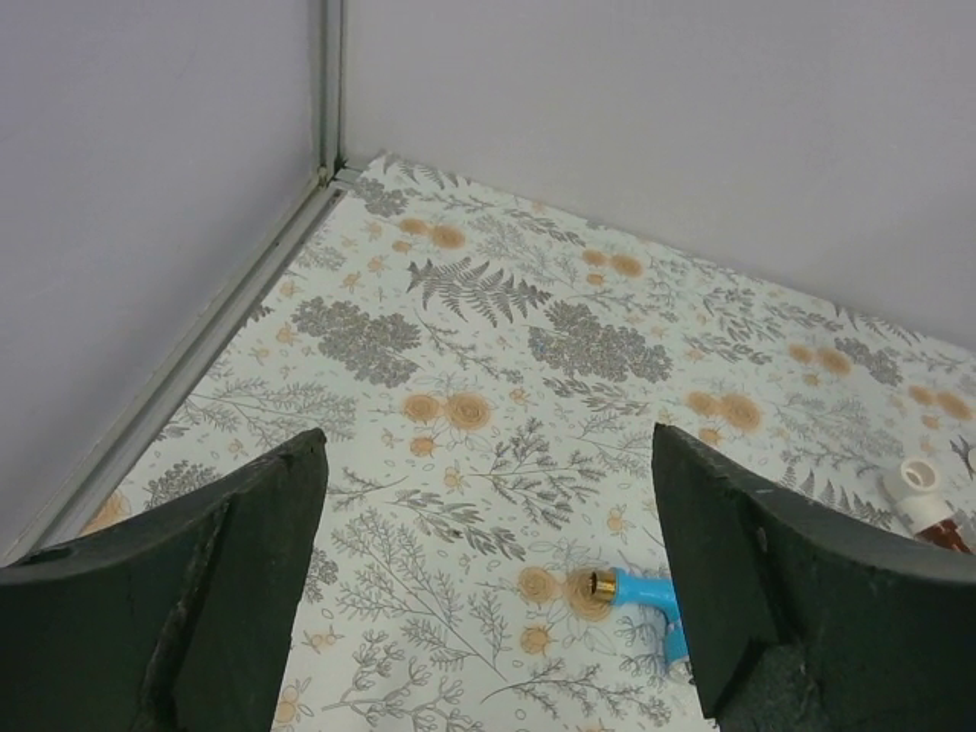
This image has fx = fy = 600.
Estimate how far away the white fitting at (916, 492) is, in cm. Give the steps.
Real size ≈ 6.3 cm
Edges: (902, 463), (932, 525)
Apparent size = √((932 − 902)² + (525 − 463)²) = 69 px
Depth = focal length × real size ÷ apparent size = 600 × 6.3 ÷ 69 = 54.8 cm
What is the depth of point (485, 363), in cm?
56.8
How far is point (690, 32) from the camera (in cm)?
58.5
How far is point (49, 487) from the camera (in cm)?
42.6
